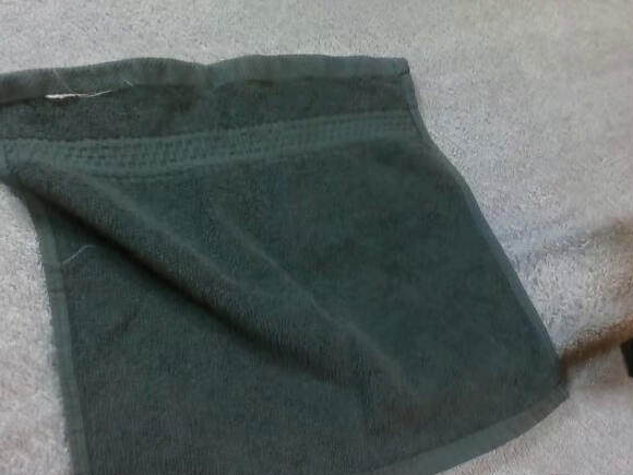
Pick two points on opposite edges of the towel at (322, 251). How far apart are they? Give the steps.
Physical size ≈ 22.8 cm
Edges: (52, 317), (481, 213)
Size in the image = sqrt((481 - 52)^2 + (317 - 213)^2) = 441 px
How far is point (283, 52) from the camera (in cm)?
34.8
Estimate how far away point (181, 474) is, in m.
0.28
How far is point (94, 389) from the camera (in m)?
0.28
